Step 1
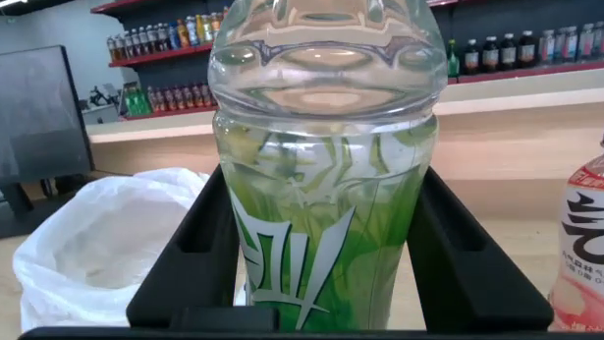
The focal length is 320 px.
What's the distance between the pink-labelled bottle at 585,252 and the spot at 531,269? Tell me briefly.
Approximately 18.7 cm.
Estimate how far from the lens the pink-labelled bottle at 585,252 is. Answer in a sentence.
It's roughly 22.7 cm from the lens.
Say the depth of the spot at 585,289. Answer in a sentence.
I'd say 22.5 cm.
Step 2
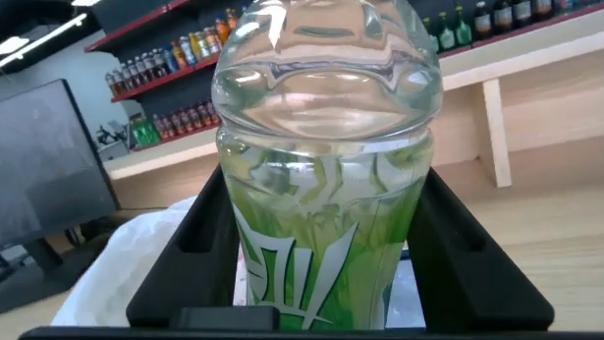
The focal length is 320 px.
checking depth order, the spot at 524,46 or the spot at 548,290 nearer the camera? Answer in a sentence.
It's the spot at 548,290.
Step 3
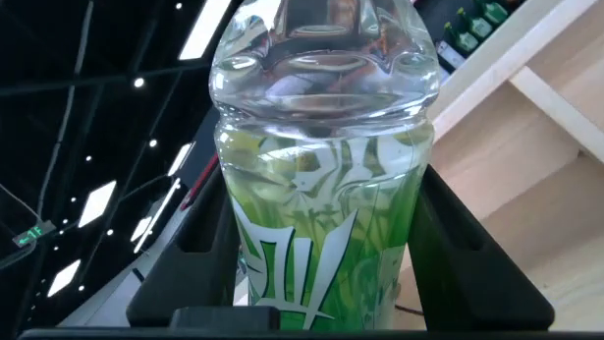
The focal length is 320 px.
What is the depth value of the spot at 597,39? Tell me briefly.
33.0 cm, roughly.
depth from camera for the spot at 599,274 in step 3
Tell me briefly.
Estimated at 28.1 cm.
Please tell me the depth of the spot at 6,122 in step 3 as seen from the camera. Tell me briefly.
243.3 cm or so.
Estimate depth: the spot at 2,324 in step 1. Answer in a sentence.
It's 46.0 cm away.
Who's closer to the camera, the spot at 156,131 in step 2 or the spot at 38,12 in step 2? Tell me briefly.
The spot at 156,131 in step 2, I think.
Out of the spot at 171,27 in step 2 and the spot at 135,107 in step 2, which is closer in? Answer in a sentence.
Pretty sure it's the spot at 171,27 in step 2.
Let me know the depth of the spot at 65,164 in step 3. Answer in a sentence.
It's roughly 313.7 cm from the lens.
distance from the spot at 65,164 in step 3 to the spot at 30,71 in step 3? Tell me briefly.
Close to 112.0 cm.
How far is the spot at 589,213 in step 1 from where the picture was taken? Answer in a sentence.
The depth is 22.3 cm.
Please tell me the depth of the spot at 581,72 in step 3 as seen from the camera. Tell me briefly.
About 35.0 cm from the camera.
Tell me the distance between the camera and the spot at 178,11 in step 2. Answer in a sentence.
I'd estimate 187.0 cm.
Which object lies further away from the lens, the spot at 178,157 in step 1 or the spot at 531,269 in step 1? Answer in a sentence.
It would be the spot at 178,157 in step 1.
